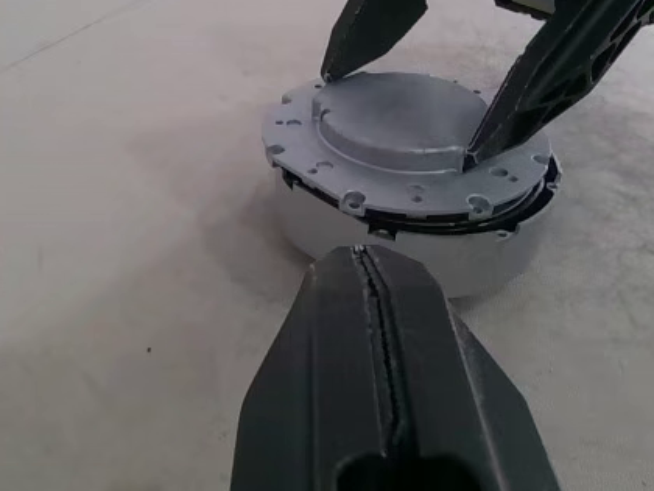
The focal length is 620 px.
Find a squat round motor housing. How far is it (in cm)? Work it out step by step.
Location: (365, 148)
Edges: (264, 135), (545, 216)
Apparent size = √((545 − 264)² + (216 − 135)²) = 292 px
Physical size ≈ 9.0 cm
Depth = focal length × physical size / apparent size = 620 × 9.0 / 292 = 19.1 cm
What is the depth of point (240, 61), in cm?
31.2
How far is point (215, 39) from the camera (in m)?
0.33
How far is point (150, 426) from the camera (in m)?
0.16
